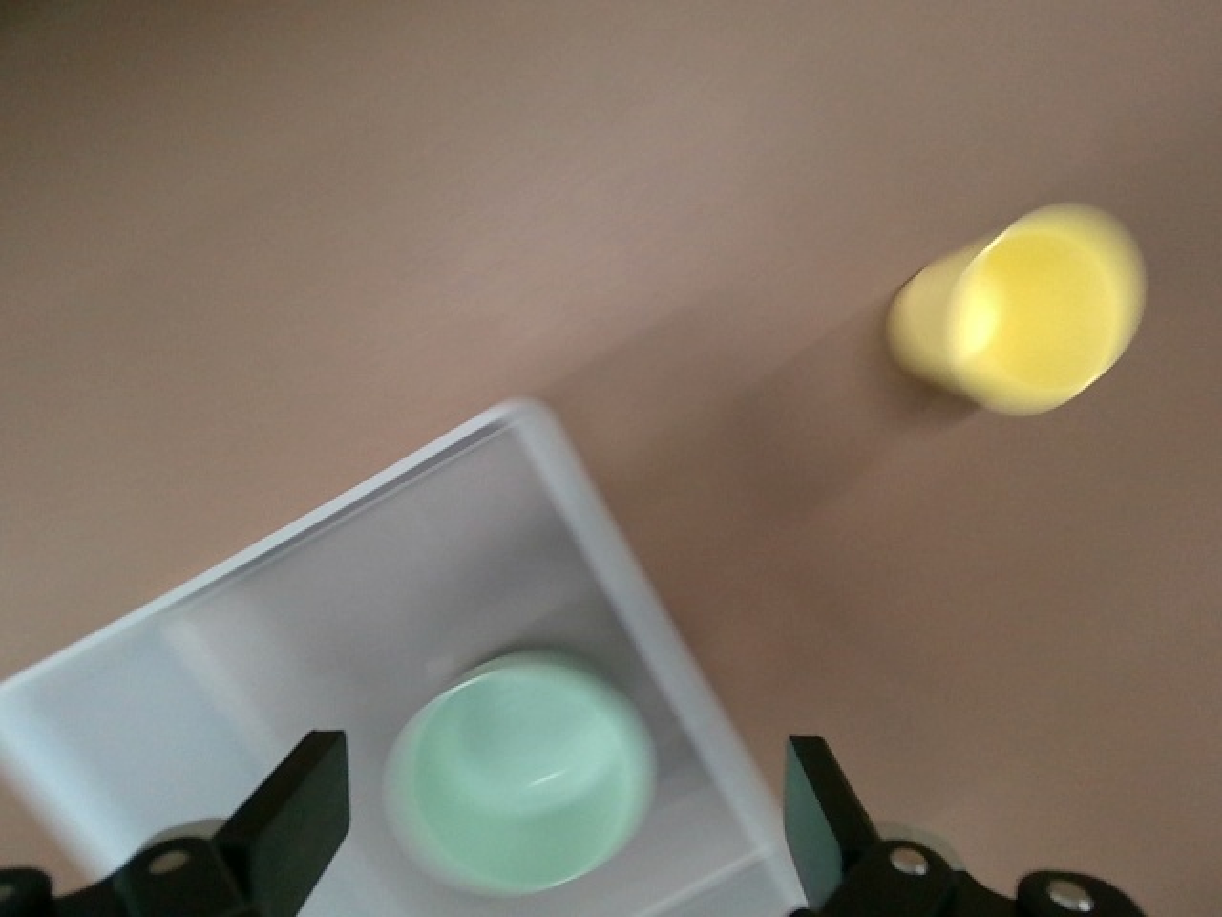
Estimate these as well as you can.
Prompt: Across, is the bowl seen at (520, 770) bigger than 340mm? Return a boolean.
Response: False

